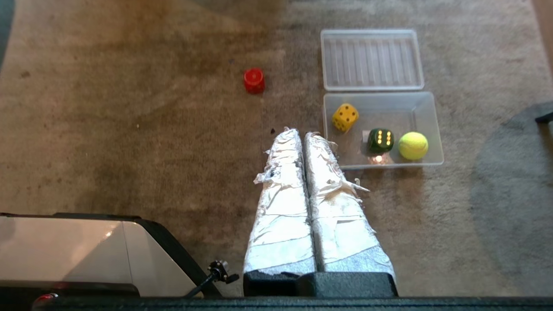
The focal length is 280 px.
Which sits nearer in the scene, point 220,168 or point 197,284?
point 197,284

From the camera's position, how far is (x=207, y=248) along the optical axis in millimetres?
667

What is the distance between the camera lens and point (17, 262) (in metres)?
0.42

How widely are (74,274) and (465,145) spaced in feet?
2.90

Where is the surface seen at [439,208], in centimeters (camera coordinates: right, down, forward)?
(40.5, 12.4, 68.9)

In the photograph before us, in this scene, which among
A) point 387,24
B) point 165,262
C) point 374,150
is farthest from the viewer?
point 387,24

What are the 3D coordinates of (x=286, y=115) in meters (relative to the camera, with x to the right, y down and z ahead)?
(0.024, -0.113, 0.741)

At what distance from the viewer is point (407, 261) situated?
0.66 m

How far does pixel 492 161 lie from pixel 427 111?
0.23 metres

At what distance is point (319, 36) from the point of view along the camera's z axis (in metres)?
0.80

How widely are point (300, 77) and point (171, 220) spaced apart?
0.50m

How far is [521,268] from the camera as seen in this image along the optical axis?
661 millimetres

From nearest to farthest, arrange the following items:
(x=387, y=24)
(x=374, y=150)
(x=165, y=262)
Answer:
(x=165, y=262) < (x=374, y=150) < (x=387, y=24)

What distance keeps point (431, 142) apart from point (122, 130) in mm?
790

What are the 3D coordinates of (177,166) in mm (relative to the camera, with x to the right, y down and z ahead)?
(-254, 21, 711)

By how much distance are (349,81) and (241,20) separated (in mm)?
363

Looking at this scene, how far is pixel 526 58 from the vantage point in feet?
2.59

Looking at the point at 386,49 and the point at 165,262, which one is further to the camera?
the point at 386,49

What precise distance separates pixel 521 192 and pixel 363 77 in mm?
498

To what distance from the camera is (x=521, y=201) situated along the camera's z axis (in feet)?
2.28

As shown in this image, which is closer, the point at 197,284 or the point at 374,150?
the point at 197,284

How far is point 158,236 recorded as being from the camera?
17.14 inches

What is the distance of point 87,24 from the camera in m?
0.81
